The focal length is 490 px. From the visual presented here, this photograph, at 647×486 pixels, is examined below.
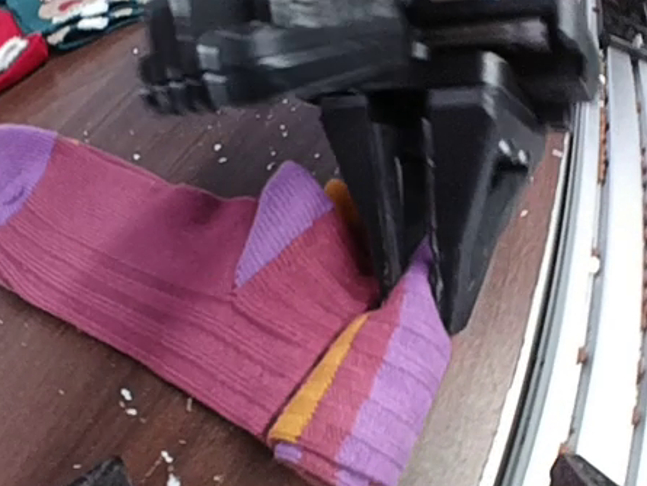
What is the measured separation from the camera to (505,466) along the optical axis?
0.493 feet

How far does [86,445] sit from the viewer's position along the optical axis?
0.480 feet

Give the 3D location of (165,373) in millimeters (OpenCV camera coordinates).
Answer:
(-56, 46, 162)

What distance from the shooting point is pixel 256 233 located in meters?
0.176

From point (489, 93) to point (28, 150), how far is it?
197 mm

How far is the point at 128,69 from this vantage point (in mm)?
279

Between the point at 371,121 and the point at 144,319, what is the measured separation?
106 mm

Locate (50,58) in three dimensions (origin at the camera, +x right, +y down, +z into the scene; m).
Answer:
(-0.191, -0.127, 0.289)

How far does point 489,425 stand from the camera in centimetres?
15.8

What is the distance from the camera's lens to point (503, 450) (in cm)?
15.4

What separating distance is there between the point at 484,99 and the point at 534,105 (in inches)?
1.22

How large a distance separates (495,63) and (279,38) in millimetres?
68

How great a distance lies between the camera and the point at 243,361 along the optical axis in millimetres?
159

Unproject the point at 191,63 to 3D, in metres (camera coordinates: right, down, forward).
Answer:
(-0.021, -0.029, 0.073)

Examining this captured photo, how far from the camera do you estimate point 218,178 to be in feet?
0.734

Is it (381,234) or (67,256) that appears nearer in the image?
(381,234)

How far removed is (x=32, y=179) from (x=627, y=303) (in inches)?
10.90

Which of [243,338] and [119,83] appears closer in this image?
[243,338]

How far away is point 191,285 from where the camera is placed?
174 mm

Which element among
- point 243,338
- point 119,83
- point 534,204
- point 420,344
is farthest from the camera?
point 119,83

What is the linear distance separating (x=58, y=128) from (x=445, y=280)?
0.224m

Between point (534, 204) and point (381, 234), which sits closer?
point (381, 234)

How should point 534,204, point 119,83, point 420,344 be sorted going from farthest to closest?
1. point 119,83
2. point 534,204
3. point 420,344
